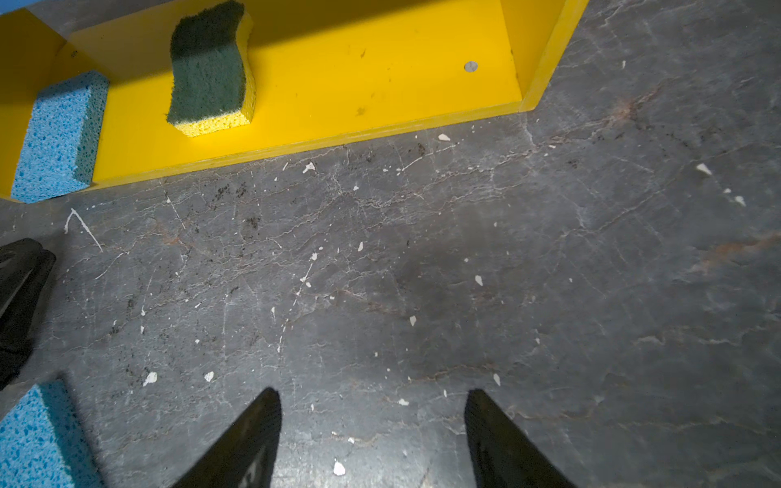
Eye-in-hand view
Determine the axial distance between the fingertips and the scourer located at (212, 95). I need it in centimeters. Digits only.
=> 19.3
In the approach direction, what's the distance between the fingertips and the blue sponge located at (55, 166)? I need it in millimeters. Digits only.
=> 203
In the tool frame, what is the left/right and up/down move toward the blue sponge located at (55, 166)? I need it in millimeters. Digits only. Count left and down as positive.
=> (296, -33)
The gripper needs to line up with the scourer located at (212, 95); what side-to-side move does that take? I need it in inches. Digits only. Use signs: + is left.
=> 5.1
